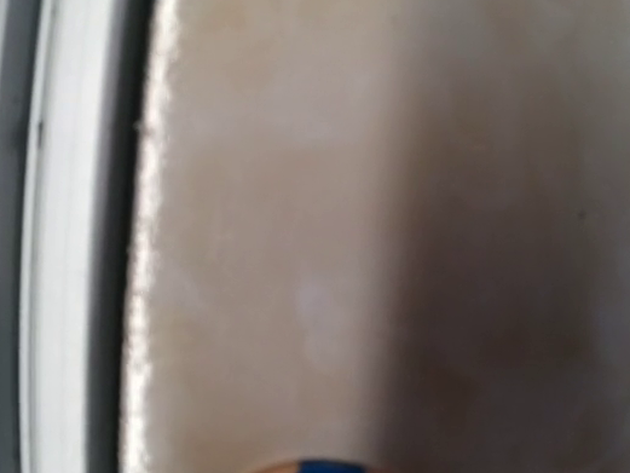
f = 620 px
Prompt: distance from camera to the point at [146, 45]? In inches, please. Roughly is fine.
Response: The point at [146, 45] sits about 3 inches away.

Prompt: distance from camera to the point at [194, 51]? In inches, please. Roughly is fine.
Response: The point at [194, 51] sits about 3 inches away.

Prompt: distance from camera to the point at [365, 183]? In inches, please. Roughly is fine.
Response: The point at [365, 183] sits about 3 inches away.

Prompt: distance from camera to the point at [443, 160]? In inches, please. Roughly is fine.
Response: The point at [443, 160] sits about 3 inches away.

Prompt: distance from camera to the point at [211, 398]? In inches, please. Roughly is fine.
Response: The point at [211, 398] sits about 4 inches away.

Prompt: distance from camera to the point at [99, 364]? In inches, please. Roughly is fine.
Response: The point at [99, 364] sits about 3 inches away.

